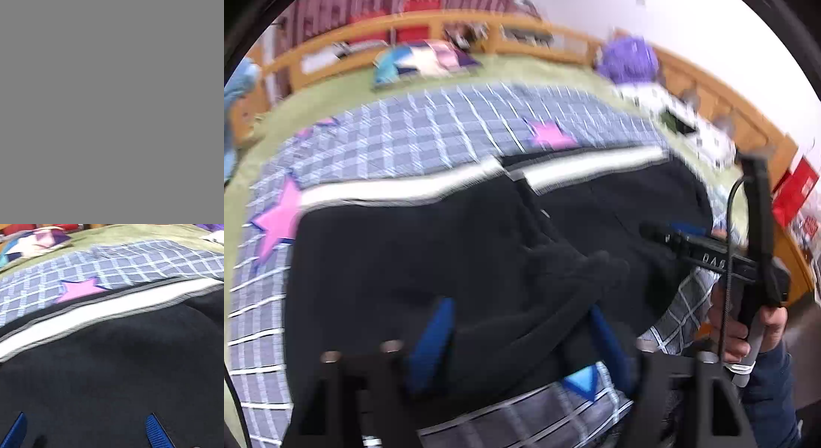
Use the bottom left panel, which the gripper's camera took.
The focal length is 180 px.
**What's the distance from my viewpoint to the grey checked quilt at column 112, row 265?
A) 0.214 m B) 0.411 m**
B

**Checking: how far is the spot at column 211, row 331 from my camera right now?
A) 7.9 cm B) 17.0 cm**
B

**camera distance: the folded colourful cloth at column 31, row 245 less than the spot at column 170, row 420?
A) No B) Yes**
A

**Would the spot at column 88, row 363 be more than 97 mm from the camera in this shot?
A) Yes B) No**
A

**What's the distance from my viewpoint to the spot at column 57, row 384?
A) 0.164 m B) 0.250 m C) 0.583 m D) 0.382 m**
A

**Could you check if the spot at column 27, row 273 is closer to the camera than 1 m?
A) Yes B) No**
A

